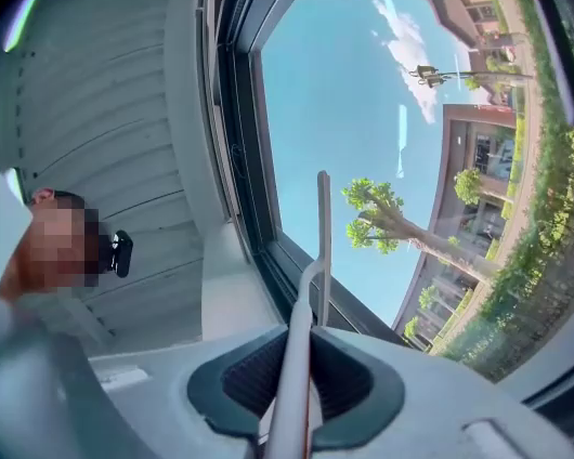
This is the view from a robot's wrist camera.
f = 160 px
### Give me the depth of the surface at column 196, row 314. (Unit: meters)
1.723m

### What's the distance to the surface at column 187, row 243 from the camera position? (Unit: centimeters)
148.5cm

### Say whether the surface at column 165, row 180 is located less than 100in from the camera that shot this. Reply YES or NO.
YES

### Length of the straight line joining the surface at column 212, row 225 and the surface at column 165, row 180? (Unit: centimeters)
61.3cm

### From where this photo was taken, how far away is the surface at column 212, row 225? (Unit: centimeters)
124.9cm

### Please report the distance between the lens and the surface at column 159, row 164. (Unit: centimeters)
118.6cm

